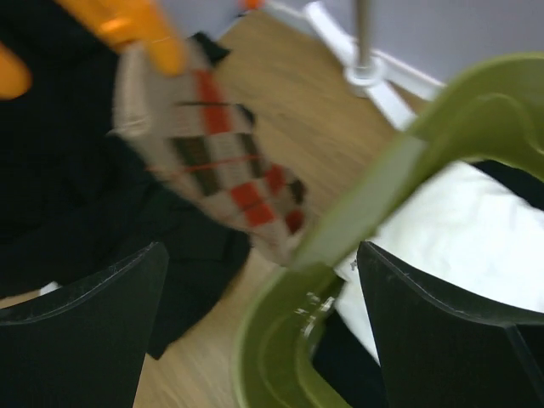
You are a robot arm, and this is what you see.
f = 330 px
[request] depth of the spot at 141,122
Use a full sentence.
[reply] The spot at 141,122 appears at a camera distance of 12.1 cm.
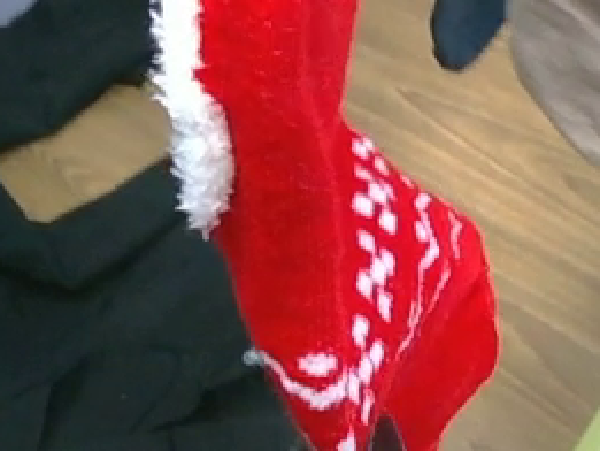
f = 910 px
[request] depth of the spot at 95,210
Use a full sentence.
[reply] The spot at 95,210 appears at a camera distance of 55.2 cm.
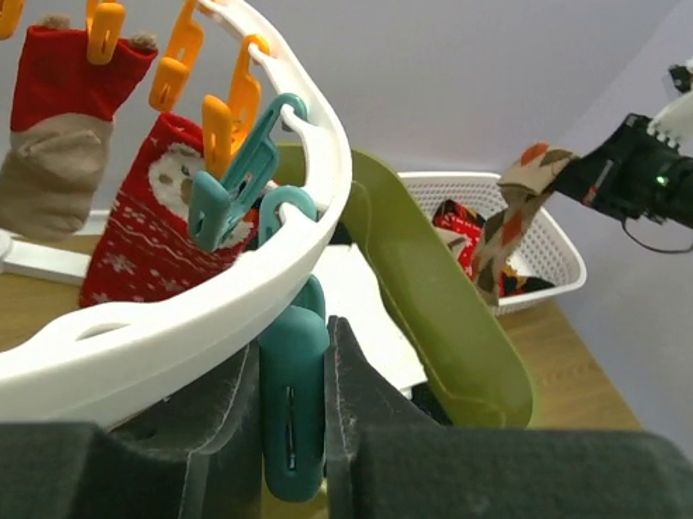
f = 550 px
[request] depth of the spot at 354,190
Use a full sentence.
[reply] The spot at 354,190 appears at a camera distance of 68.4 cm.
